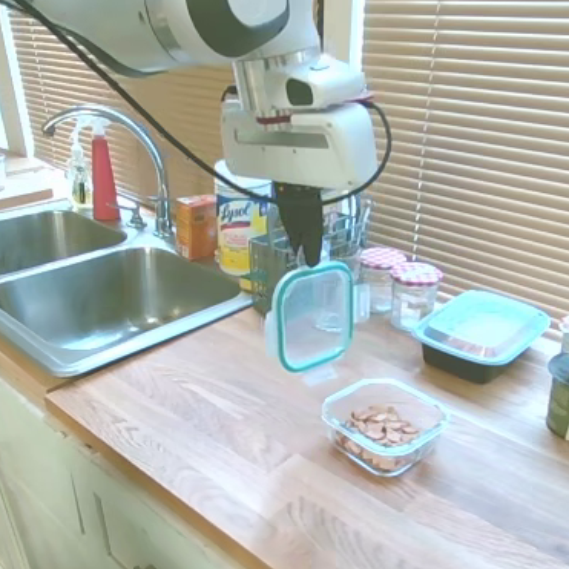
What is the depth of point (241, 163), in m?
0.67
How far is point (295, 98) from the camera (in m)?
0.55
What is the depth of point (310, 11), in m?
0.55
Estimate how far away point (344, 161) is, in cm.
55.3
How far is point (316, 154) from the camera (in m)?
0.58
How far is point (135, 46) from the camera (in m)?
0.51
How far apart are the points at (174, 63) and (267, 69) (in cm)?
8.7
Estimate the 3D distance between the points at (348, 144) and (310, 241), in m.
0.14
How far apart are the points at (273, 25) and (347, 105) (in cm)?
9.6
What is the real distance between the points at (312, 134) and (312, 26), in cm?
9.4
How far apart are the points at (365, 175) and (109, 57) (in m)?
0.26
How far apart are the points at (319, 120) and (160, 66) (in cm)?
14.8
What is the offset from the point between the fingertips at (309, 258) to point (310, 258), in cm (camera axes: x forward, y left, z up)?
-1.4, -0.1, -0.2
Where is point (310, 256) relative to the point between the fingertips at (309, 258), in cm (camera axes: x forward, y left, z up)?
-1.5, -0.1, -0.1
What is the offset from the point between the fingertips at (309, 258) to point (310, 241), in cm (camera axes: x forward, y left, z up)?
-2.7, -0.1, 1.4
